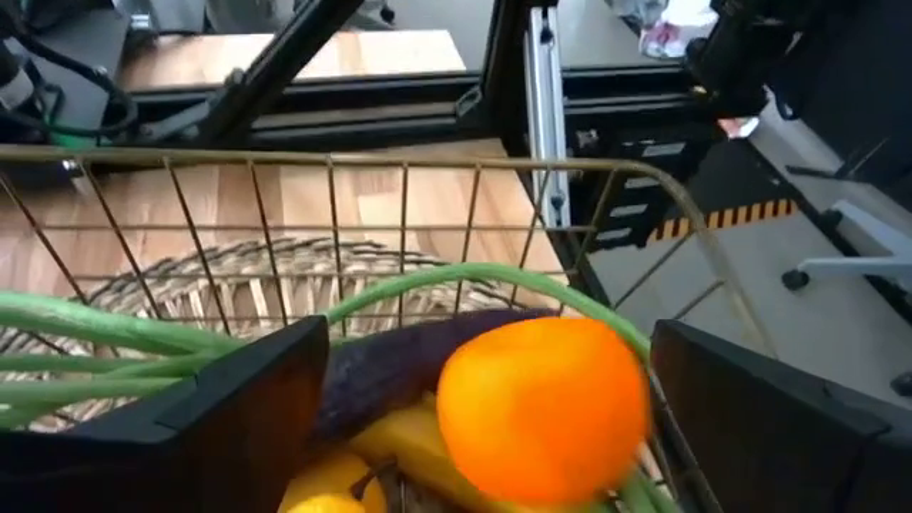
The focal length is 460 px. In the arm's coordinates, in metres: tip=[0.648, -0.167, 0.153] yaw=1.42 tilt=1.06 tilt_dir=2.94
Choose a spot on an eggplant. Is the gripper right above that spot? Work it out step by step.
Eggplant: at (381, 384)
Spot straight below the gripper: (481, 408)
Offset right in the image ~ -0.034 m
Offset up in the image ~ 0.022 m
Image right, in the arm's axes = (cos(yaw), sin(yaw)) = (cos(1.42), sin(1.42)) = (0.150, 0.989)
Image up, in the arm's axes = (-sin(yaw), cos(yaw)) = (-0.989, 0.150)
Move = offset right * image right + offset up * image up = -0.034 * (0.150, 0.989) + 0.022 * (-0.989, 0.150) = (-0.027, -0.030) m
Goal = tip + move = (0.648, -0.167) + (-0.027, -0.030) = (0.621, -0.197) m
Length of the move = sqrt((-0.027)**2 + (-0.030)**2) = 0.040 m
Lined up (within 0.02 m)? 0.040 >= 0.02, so no
